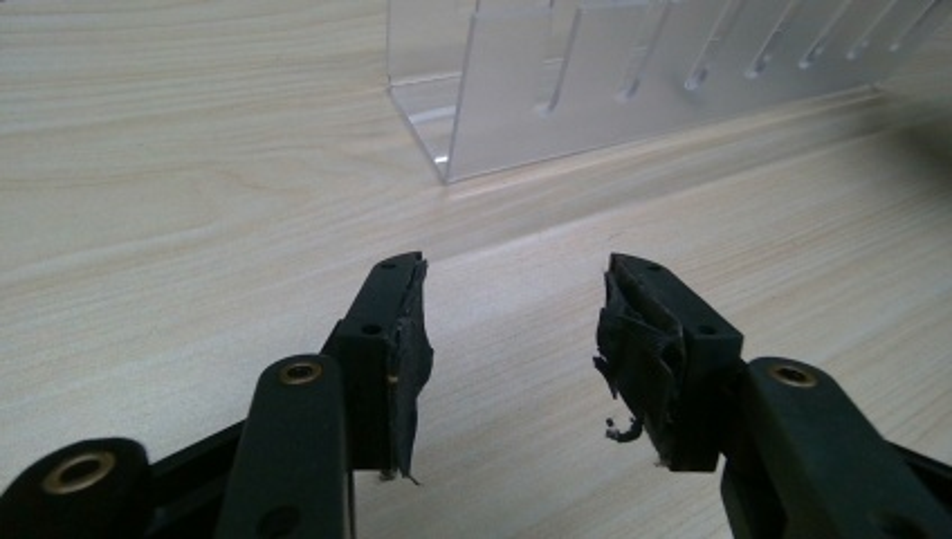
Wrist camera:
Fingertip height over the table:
4.5 cm
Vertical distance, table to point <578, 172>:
0.0 cm
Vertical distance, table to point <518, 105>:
3.7 cm
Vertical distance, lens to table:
13.9 cm
